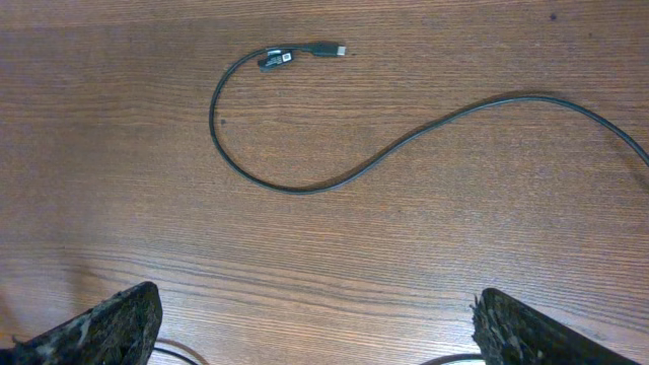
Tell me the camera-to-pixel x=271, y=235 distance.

0.308 meters

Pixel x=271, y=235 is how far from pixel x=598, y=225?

0.274 meters

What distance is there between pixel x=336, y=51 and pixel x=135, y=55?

0.212 meters

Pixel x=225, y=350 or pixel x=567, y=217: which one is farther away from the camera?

Pixel x=225, y=350

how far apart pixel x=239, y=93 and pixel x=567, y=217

0.306 meters

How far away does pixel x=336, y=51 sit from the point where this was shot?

0.300 meters

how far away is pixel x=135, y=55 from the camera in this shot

0.341 meters

